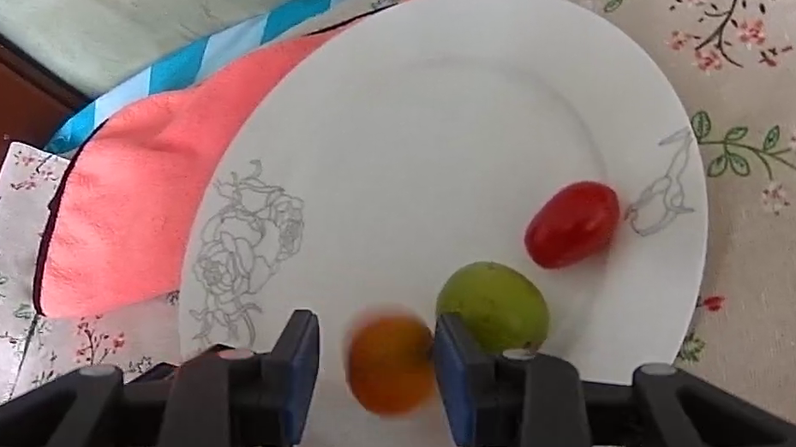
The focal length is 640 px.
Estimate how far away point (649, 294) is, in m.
0.164
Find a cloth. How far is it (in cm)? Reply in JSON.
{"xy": [124, 209], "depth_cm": 31.7}
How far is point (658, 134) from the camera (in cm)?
18.2
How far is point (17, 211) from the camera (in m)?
0.417
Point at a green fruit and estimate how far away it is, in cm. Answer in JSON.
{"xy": [500, 306], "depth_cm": 17.0}
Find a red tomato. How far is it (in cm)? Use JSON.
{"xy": [577, 224], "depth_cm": 17.7}
